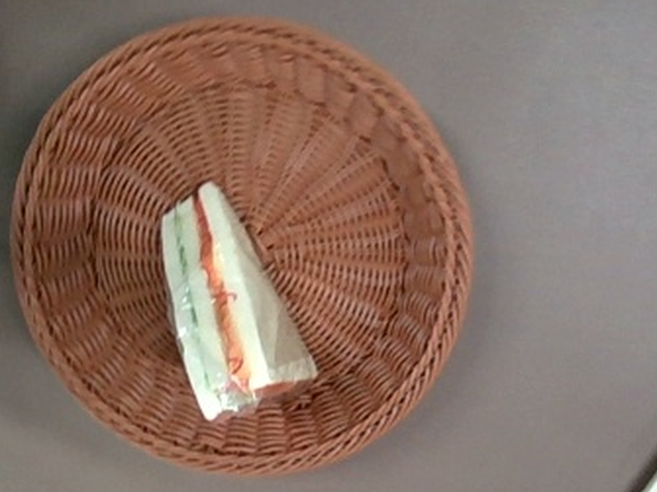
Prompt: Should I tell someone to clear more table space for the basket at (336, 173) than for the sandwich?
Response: yes

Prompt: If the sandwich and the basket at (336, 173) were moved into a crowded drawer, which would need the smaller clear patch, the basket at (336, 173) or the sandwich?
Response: the sandwich

